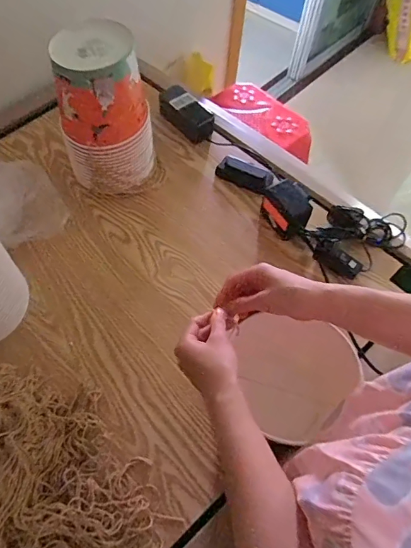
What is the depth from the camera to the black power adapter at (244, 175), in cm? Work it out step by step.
Edge pixels: (217, 164), (270, 185)
Real size parallel to the image plane ≈ 11.1 cm
Size in the image = √((270 − 217)² + (185 − 164)²) = 57 px
Focal length ≈ 410 px
Distance = focal length × real size ÷ size in the image = 410 × 11.1 ÷ 57 = 79.8 cm
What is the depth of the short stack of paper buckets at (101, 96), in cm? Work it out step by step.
Edge pixels: (88, 20), (118, 194)
Real size parallel to the image plane ≈ 31.6 cm
Size in the image = √((118 − 88)² + (194 − 20)²) = 177 px
Distance = focal length × real size ÷ size in the image = 410 × 31.6 ÷ 177 = 73.2 cm
